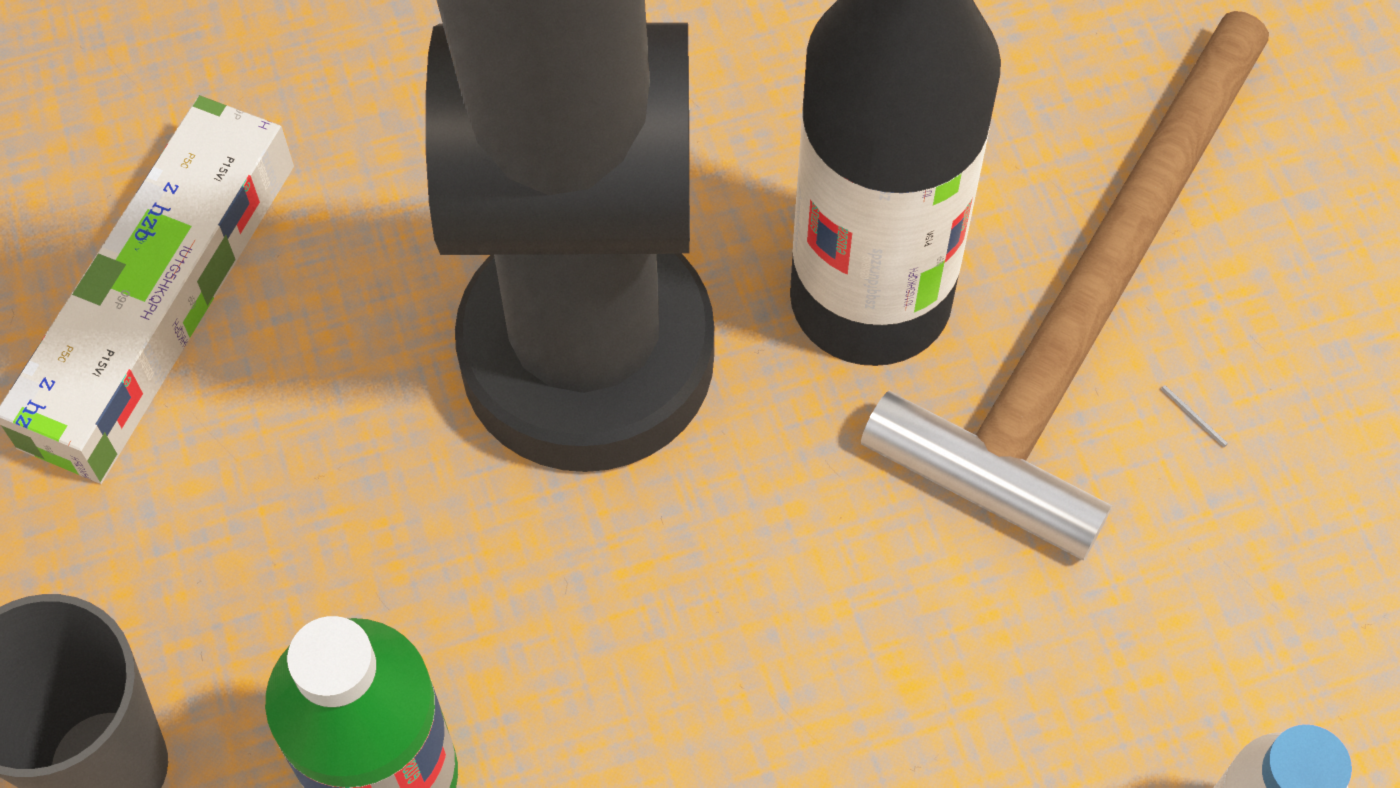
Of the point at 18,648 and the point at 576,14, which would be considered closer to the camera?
the point at 576,14

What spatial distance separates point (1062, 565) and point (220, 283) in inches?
16.02

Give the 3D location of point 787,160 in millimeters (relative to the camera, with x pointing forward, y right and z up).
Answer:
(1051, 42, 112)

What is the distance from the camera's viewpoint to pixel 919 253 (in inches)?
35.97

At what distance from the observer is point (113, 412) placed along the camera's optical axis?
96.0cm

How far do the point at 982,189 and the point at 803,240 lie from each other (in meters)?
0.137

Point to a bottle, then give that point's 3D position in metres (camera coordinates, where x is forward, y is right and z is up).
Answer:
(358, 709), at (0.797, -0.124, -0.115)

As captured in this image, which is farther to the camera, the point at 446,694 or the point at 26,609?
the point at 446,694

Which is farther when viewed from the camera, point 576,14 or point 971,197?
point 971,197

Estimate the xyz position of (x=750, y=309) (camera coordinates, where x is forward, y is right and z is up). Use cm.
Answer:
(101.5, 2.3, 3.9)

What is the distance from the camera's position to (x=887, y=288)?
93.6cm

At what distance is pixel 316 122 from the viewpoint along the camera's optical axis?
3.483ft

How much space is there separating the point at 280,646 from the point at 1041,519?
33.3 cm

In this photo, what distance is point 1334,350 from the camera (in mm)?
1004

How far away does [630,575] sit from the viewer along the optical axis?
956 millimetres

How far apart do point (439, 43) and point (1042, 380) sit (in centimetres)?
32.1

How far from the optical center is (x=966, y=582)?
37.56 inches

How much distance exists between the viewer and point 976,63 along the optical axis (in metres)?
0.828
